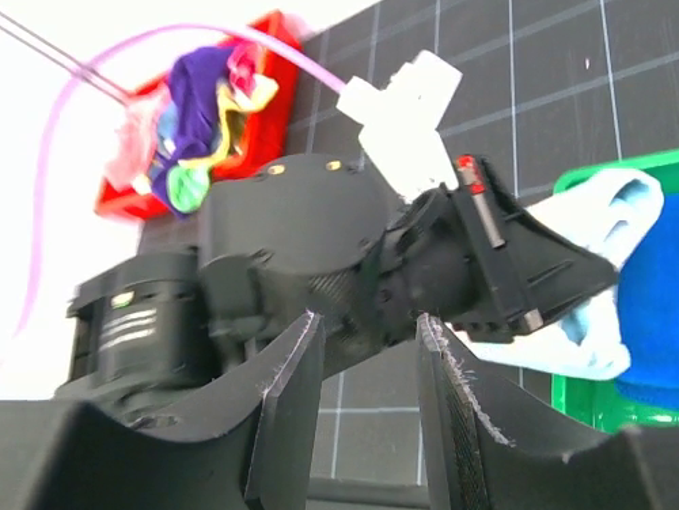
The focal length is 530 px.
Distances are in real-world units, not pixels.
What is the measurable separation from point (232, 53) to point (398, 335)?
2.244 feet

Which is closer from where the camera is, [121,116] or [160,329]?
[160,329]

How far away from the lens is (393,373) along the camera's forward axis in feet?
1.859

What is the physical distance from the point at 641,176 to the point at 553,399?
0.594 ft

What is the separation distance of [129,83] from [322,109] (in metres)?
0.515

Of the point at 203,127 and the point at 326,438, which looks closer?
the point at 326,438

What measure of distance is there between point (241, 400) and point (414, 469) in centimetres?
47.5

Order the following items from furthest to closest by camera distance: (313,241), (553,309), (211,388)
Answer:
1. (553,309)
2. (313,241)
3. (211,388)

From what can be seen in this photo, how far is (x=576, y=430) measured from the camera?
6.8 cm

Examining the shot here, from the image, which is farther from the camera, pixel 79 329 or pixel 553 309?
pixel 553 309

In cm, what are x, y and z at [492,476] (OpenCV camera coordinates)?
(1.6, 2.4, 5.5)

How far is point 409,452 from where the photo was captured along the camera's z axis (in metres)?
0.522

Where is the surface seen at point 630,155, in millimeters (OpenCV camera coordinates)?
(274, -93, 481)

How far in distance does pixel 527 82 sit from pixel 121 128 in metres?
0.779

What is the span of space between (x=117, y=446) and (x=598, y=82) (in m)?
0.598

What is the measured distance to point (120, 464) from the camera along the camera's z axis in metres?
0.041

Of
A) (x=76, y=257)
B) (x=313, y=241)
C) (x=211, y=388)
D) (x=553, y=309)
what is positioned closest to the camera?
(x=211, y=388)

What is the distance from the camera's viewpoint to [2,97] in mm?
951

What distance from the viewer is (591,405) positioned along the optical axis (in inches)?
15.74

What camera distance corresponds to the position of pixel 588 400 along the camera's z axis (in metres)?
0.400

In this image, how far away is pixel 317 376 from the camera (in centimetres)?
13.5

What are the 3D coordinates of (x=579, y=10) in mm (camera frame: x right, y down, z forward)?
(268, -274, 578)

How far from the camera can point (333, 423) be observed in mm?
594
